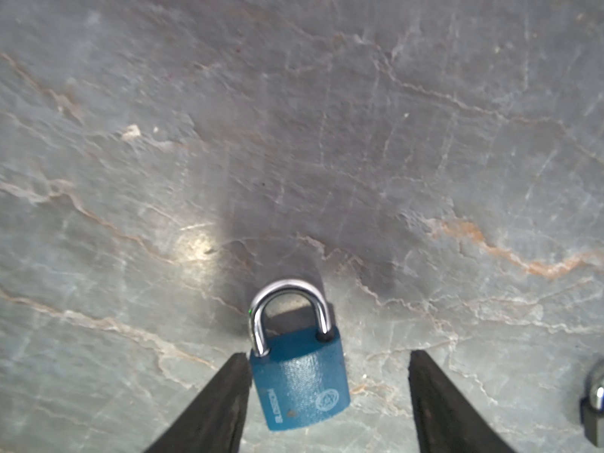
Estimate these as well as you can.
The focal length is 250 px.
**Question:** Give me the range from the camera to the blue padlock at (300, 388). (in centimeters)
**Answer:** It's about 10.3 cm away.

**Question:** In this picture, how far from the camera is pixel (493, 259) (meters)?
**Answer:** About 0.111 m.

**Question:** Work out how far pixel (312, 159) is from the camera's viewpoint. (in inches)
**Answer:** Close to 3.7 in.

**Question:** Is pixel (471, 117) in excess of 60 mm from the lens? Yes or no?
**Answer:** Yes

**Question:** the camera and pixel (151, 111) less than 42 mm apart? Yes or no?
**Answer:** No

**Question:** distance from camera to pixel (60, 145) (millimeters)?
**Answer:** Its depth is about 86 mm.

